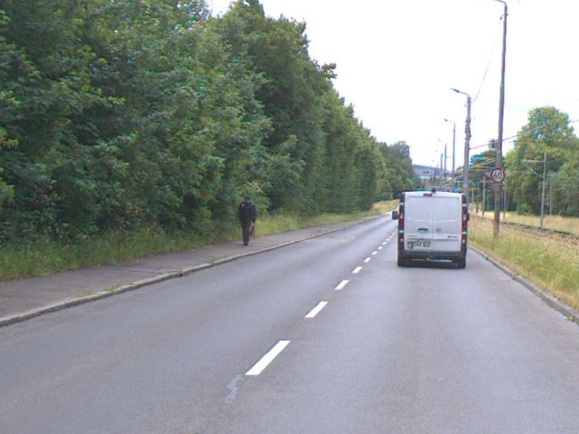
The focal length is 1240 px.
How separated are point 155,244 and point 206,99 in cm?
554

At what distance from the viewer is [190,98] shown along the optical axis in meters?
33.3

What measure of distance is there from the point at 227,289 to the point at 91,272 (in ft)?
12.3

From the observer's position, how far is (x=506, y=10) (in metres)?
46.0

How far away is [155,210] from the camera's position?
3359 cm

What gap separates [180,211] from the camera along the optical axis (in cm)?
3842

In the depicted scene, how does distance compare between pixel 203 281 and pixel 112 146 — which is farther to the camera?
pixel 112 146

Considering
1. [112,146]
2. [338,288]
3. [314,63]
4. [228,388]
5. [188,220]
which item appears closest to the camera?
[228,388]

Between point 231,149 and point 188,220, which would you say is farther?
point 231,149

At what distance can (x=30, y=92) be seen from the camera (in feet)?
81.8

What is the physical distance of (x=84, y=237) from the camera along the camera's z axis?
26.8m

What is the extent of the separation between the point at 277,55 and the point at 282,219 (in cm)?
1307

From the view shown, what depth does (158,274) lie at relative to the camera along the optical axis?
85.7 feet

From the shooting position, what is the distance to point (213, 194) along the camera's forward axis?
3969 centimetres

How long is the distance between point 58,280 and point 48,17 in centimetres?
510

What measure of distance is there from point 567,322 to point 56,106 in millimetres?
12193

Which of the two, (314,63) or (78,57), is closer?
(78,57)

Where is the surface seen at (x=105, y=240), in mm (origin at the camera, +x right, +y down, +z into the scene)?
(-3872, 456, 27247)

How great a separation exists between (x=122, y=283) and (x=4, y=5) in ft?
18.6

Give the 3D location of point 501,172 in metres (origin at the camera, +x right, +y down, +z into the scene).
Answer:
(7.91, -1.59, 46.09)

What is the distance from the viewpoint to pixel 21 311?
17612 millimetres

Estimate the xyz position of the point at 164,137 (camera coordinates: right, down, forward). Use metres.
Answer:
(-3.43, -2.11, 35.36)

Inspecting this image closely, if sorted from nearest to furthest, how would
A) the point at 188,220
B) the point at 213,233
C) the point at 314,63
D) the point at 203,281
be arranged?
the point at 203,281, the point at 188,220, the point at 213,233, the point at 314,63
